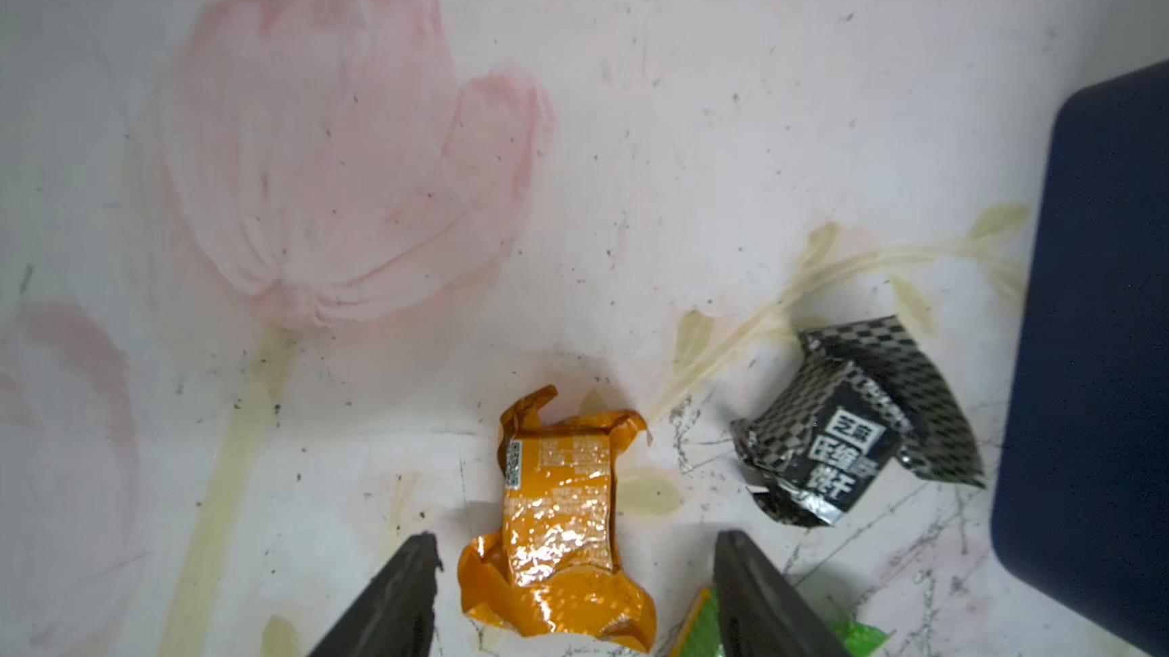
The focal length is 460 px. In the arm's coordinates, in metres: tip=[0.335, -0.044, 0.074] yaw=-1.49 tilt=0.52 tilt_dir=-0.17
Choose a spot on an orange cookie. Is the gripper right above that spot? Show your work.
Orange cookie: at (559, 525)
Spot straight below the gripper: (557, 488)
Gap right in the image ≈ 0.001 m
Gap up in the image ≈ -0.010 m
Image right, in the arm's axes = (cos(yaw), sin(yaw)) = (cos(-1.49), sin(-1.49)) = (0.081, -0.997)
Image up, in the arm's axes = (-sin(yaw), cos(yaw)) = (0.997, 0.081)
Move = gap right * image right + gap up * image up = 0.001 * (0.081, -0.997) + (-0.010) * (0.997, 0.081) = (-0.010, -0.002) m
New position = tip + move = (0.335, -0.044) + (-0.010, -0.002) = (0.325, -0.046) m
Distance to move = sqrt((-0.010)^2 + (-0.002)^2) = 0.010 m
Lined up (within 0.02 m)? 0.010 < 0.02, so yes
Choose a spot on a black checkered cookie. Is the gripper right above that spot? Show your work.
Black checkered cookie: at (850, 440)
Spot straight below the gripper: (557, 488)
Gap right in the image ≈ 0.093 m
Gap up in the image ≈ 0.010 m
Image right, in the arm's axes = (cos(yaw), sin(yaw)) = (cos(-1.49), sin(-1.49)) = (0.081, -0.997)
Image up, in the arm's axes = (-sin(yaw), cos(yaw)) = (0.997, 0.081)
Move = gap right * image right + gap up * image up = 0.093 * (0.081, -0.997) + 0.010 * (0.997, 0.081) = (0.018, -0.092) m
New position = tip + move = (0.335, -0.044) + (0.018, -0.092) = (0.353, -0.136) m
Distance to move = sqrt(0.018^2 + (-0.092)^2) = 0.094 m
Lined up (within 0.02 m)? 0.094 >= 0.02, so no
